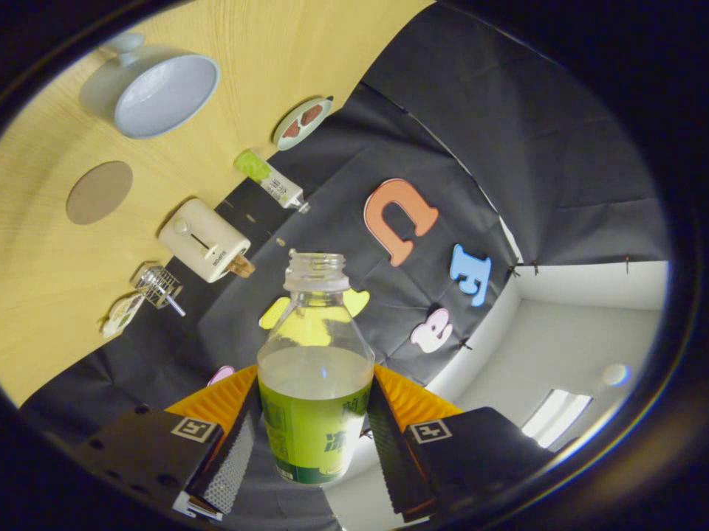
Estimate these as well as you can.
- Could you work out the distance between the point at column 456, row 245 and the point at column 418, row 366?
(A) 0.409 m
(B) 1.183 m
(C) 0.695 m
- (C) 0.695 m
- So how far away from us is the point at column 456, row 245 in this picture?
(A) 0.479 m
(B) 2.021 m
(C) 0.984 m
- (C) 0.984 m
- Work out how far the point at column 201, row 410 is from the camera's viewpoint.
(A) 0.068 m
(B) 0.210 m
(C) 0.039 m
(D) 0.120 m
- (A) 0.068 m
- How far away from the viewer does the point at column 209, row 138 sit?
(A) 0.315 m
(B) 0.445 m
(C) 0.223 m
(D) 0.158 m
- (A) 0.315 m
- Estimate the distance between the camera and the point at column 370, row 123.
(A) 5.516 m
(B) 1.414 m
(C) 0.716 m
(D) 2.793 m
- (C) 0.716 m
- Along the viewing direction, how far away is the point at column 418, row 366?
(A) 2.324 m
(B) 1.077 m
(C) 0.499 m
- (B) 1.077 m
